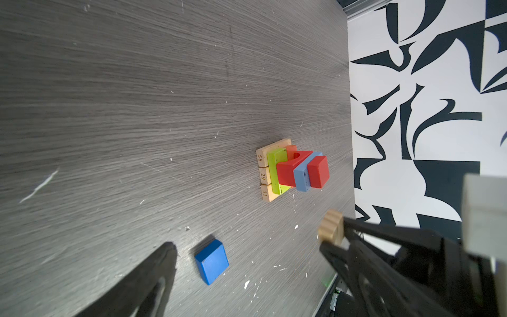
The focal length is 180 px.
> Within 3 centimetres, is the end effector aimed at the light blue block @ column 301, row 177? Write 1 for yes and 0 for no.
0
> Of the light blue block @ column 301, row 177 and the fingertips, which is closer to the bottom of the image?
The fingertips are nearer the bottom of the image than the light blue block @ column 301, row 177.
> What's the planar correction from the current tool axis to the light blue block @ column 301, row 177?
Go 5.5 centimetres to the right and 3.9 centimetres down.
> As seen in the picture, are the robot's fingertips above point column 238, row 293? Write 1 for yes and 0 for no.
1.
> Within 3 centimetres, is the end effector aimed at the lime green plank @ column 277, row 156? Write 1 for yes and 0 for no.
0
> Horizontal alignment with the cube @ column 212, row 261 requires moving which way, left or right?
Left, that's it.
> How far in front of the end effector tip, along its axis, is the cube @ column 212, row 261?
Approx. 6.1 centimetres.
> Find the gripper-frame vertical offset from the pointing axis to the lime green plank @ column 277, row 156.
The up/down offset of the lime green plank @ column 277, row 156 from the tool axis, in the gripper's own frame, is 3.4 centimetres down.
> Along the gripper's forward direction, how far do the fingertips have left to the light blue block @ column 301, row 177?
12.2 centimetres.
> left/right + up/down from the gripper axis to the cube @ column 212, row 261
In the gripper frame, pointing the fingers straight at the cube @ column 212, row 261 calls for a shift of 5.0 centimetres to the left and 9.8 centimetres down.
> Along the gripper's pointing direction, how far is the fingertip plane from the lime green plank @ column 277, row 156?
16.4 centimetres or so.
